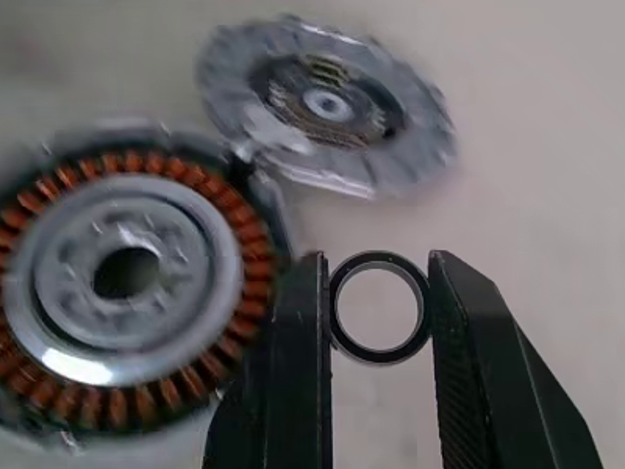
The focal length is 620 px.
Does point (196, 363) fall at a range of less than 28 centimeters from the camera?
Yes.
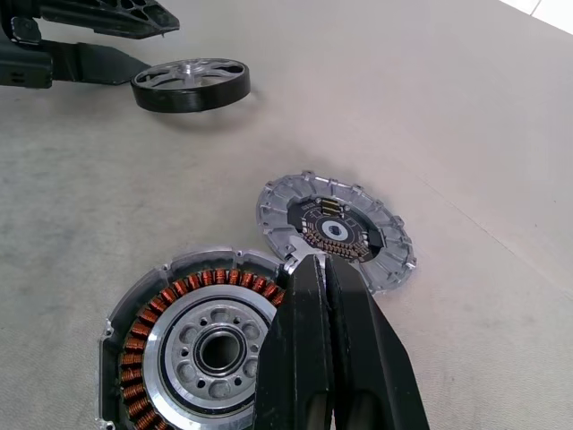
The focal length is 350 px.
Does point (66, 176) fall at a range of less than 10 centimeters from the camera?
No.
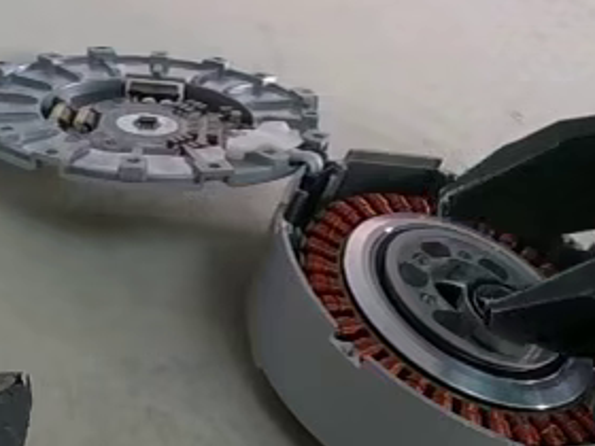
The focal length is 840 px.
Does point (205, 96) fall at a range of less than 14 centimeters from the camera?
No.
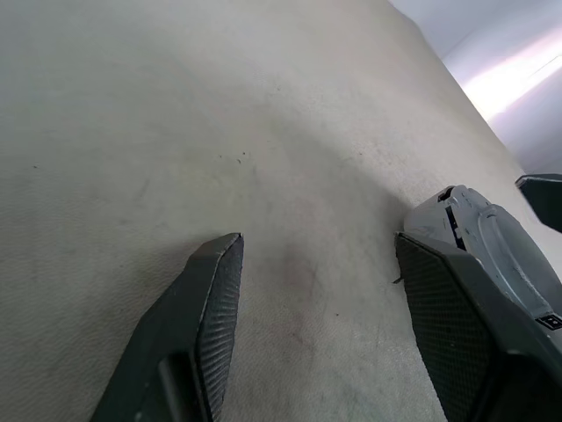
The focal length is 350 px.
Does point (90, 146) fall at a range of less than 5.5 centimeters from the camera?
No.
